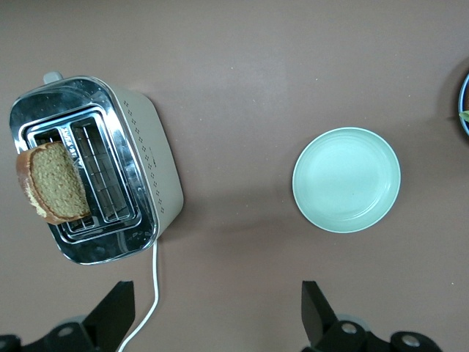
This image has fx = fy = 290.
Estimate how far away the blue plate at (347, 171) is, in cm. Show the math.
Physical size ≈ 19.9 cm
Edges: (292, 180), (399, 180)
Size in pixels = 399 - 292 = 107 px
Distance from the camera = focal length · physical size / size in pixels = 290 · 19.9 / 107 = 53.9 cm
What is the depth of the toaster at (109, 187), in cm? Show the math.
Physical size ≈ 24.5 cm
Edges: (64, 78), (137, 252)
Size in pixels = √((137 - 64)² + (252 - 78)²) = 189 px
Distance from the camera = focal length · physical size / size in pixels = 290 · 24.5 / 189 = 37.6 cm
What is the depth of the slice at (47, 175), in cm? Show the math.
Physical size ≈ 9.9 cm
Edges: (36, 147), (66, 221)
Size in pixels = √((66 - 36)² + (221 - 147)²) = 80 px
Distance from the camera = focal length · physical size / size in pixels = 290 · 9.9 / 80 = 35.9 cm
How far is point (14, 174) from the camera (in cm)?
57.0
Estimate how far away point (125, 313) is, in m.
0.14
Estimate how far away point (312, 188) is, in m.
0.55
